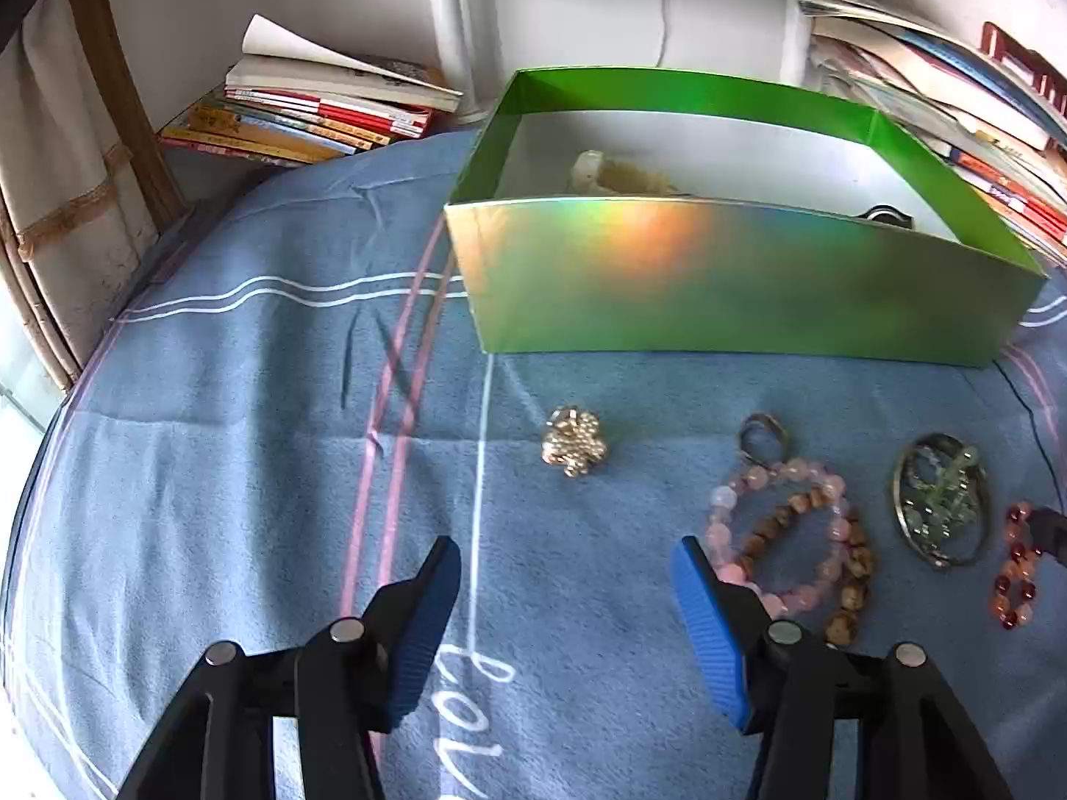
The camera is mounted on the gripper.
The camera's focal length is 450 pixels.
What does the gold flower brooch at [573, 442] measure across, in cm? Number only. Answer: 2.3
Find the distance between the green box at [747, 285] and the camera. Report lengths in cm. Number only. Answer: 14.8
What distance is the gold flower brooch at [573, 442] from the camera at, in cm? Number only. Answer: 15.0
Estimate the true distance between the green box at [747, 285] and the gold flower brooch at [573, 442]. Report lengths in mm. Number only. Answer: 84
